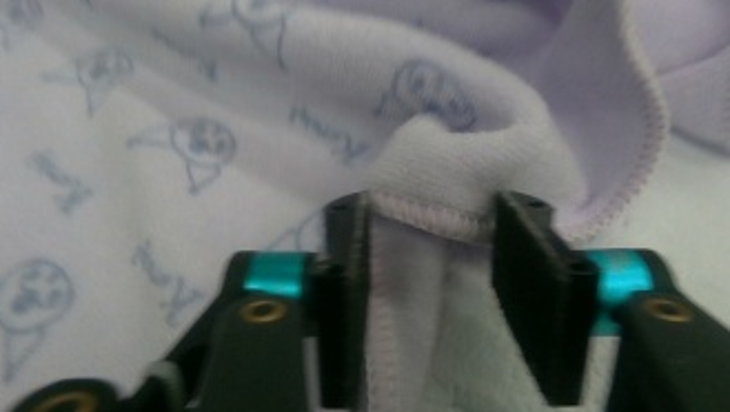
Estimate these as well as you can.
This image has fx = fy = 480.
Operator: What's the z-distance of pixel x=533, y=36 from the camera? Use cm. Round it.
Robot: Somewhere near 17cm.
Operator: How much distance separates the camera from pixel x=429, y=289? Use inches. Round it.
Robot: Around 4in.
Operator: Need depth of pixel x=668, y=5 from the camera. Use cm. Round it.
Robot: It's 16cm away.
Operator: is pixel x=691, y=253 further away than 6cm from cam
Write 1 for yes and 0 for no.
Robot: 1
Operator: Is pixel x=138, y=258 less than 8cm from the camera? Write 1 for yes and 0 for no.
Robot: 0
